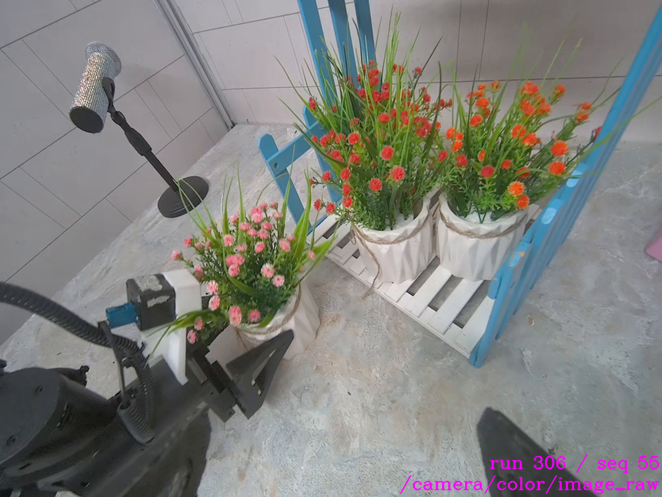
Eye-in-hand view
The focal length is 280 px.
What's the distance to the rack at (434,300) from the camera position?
It's about 31.9 cm away.
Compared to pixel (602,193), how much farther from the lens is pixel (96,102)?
Pixel (96,102) is farther by 11.8 cm.
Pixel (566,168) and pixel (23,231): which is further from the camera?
That's pixel (23,231).
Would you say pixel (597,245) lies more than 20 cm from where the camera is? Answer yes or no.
Yes.
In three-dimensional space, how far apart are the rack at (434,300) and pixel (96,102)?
Approximately 58.3 cm.
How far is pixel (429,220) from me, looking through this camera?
About 30.0 cm from the camera.
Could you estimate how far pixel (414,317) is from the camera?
It's about 31.7 cm away.
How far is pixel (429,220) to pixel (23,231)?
approx 80.5 cm
